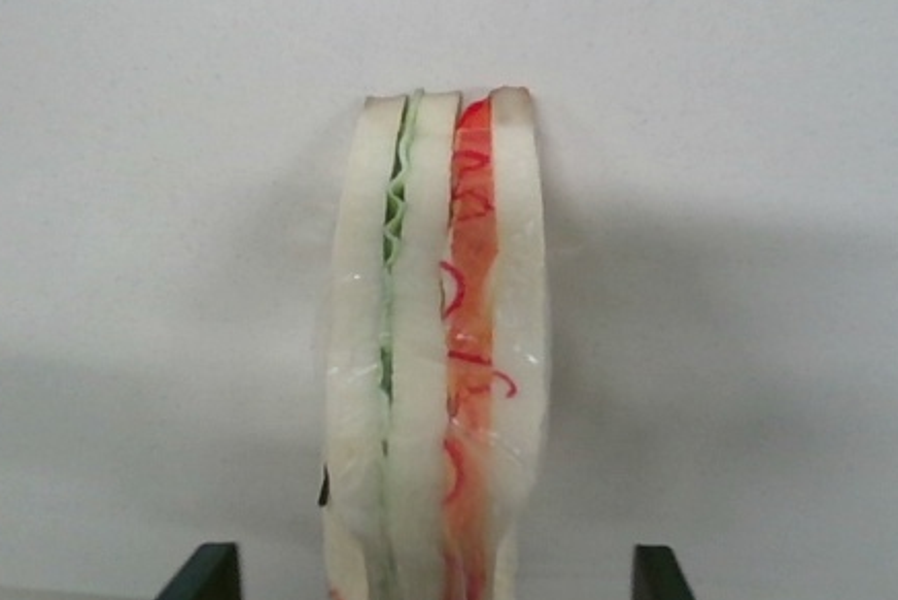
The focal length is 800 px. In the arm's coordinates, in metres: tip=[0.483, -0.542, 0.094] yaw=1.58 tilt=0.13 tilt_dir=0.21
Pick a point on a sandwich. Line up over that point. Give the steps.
Sandwich: at (435, 425)
Going straight down, the gripper lands at: (443, 557)
Offset right in the image ≈ -0.001 m
Offset up in the image ≈ 0.027 m
Image right, in the arm's axes = (cos(yaw), sin(yaw)) = (cos(1.58), sin(1.58)) = (-0.009, 1.000)
Image up, in the arm's axes = (-sin(yaw), cos(yaw)) = (-1.000, -0.009)
Move = offset right × image right + offset up × image up = -0.001 × (-0.009, 1.000) + 0.027 × (-1.000, -0.009) = (-0.027, -0.001) m
Goal = tip + move = (0.483, -0.542) + (-0.027, -0.001) = (0.456, -0.543) m
Distance to move = √((-0.027)² + (-0.001)²) = 0.027 m
Lined up to begin with (within 0.02 m)? 0.027 ≥ 0.02, so no
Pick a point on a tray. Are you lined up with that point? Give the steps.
Tray: at (826, 116)
Going straight down, the gripper lands at: (443, 557)
Offset right in the image ≈ 0.108 m
Offset up in the image ≈ 0.085 m
Image right, in the arm's axes = (cos(yaw), sin(yaw)) = (cos(1.58), sin(1.58)) = (-0.009, 1.000)
Image up, in the arm's axes = (-sin(yaw), cos(yaw)) = (-1.000, -0.009)
Move = offset right × image right + offset up × image up = 0.108 × (-0.009, 1.000) + 0.085 × (-1.000, -0.009) = (-0.086, 0.107) m
Goal = tip + move = (0.483, -0.542) + (-0.086, 0.107) = (0.397, -0.435) m
Distance to move = √((-0.086)² + 0.107²) = 0.137 m
Lined up (within 0.02 m)? 0.137 ≥ 0.02, so no
